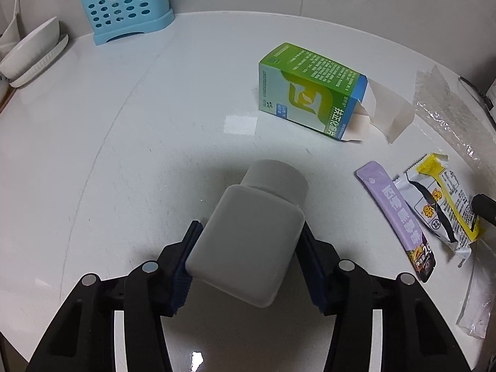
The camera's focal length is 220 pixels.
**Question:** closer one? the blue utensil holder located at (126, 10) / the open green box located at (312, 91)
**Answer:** the open green box

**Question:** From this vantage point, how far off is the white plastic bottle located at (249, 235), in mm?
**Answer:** 84 mm

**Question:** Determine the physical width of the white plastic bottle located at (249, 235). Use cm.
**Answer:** 3.7 cm

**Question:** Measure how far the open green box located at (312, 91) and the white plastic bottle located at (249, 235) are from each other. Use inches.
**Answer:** 4.0 in

